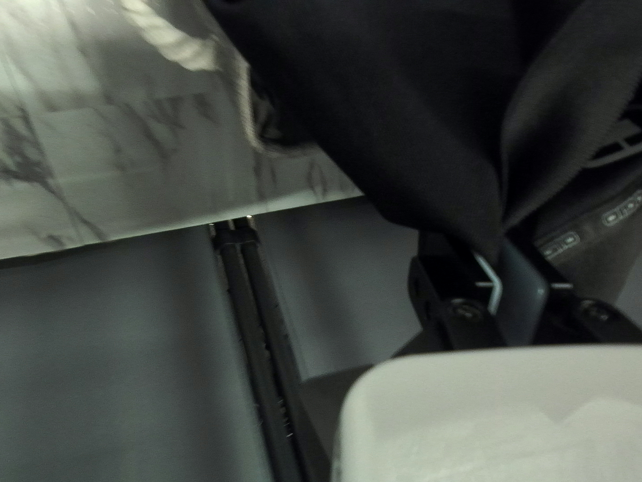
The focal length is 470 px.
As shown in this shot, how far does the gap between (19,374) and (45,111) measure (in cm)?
23.9

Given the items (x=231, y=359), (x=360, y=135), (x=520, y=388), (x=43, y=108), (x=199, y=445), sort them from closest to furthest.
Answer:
(x=520, y=388), (x=360, y=135), (x=43, y=108), (x=199, y=445), (x=231, y=359)

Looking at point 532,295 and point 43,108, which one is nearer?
point 532,295

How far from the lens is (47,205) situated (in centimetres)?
41.1

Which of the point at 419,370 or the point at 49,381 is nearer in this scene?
the point at 419,370

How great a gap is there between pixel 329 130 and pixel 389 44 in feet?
0.088

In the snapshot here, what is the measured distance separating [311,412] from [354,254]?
0.421 metres

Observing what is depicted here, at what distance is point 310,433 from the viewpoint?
9.4cm

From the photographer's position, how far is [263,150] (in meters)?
0.291

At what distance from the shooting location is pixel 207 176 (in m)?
0.448

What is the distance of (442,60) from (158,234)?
1.405 feet

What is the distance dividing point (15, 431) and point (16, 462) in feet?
0.085

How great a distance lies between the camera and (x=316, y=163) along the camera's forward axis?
481 mm

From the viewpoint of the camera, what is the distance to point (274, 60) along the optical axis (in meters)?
0.127

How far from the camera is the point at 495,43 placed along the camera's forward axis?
13.2cm

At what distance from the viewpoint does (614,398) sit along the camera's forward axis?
2.96 inches

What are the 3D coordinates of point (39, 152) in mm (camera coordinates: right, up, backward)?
(-234, 74, -371)

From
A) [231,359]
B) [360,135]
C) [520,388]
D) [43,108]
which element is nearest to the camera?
[520,388]

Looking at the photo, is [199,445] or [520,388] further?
[199,445]

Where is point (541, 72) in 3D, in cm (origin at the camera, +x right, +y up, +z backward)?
(5.8, 4.5, -13.1)

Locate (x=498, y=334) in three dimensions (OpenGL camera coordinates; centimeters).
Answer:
(4.0, -2.1, -10.9)

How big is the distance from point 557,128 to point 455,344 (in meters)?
0.076

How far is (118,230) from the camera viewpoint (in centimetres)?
45.9
